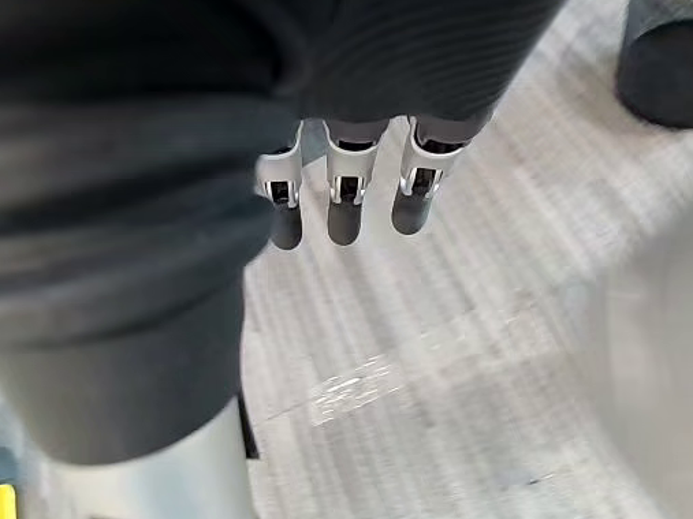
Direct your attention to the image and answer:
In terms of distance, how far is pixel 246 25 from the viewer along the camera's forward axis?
0.157 ft

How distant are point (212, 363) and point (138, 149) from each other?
3.3 cm

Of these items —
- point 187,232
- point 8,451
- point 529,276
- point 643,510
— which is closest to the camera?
point 187,232

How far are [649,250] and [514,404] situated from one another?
0.253 meters

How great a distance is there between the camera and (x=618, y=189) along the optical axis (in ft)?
1.849

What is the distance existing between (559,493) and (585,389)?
122mm

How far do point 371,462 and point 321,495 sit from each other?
3.42 inches

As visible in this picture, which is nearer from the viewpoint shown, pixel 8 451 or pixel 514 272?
pixel 514 272

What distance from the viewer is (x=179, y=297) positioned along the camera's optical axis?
0.179 feet

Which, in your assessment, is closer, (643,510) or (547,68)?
(643,510)

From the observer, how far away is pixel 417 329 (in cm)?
60.1

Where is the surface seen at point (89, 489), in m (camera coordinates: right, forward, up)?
(-0.039, 0.061, -0.035)

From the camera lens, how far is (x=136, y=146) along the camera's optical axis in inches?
1.81

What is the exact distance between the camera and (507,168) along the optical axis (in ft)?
2.047

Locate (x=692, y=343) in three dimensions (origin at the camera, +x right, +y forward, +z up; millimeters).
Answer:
(388, 484, -95)

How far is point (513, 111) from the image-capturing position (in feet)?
2.125

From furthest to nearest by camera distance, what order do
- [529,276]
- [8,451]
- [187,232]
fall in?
1. [8,451]
2. [529,276]
3. [187,232]

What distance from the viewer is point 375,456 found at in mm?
569

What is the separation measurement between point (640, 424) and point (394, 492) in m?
0.300

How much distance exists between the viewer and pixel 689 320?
1.613 ft

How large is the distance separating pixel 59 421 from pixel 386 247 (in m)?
0.613

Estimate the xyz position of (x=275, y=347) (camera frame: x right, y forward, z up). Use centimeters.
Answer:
(-11.7, 67.6, -14.6)
